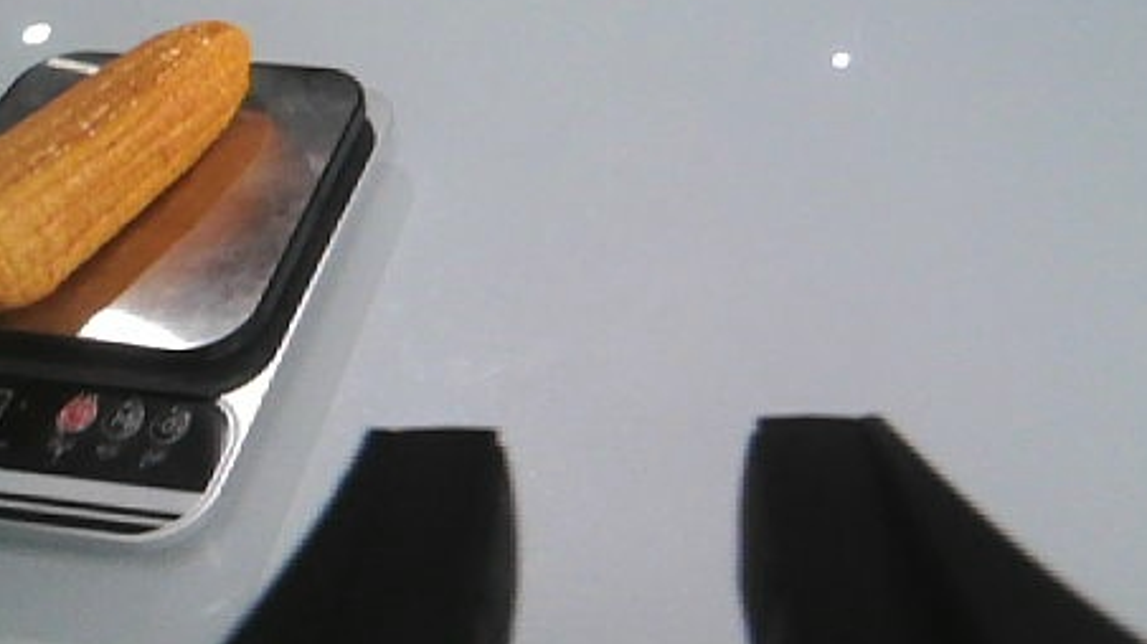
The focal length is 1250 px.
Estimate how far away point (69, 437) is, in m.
0.369
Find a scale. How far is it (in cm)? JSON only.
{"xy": [90, 412], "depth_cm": 37.6}
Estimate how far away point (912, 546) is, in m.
0.097
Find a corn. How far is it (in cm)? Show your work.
Pixel: (29, 209)
Opposite edges: (41, 109), (135, 215)
Span in pixels = sqrt((135 - 41)^2 + (215 - 109)^2) = 142 px
Physical span: about 4.4 cm
Distance = focal length * physical span / span in pixels = 1250 * 4.4 / 142 = 38.7 cm
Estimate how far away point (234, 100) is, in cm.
44.1
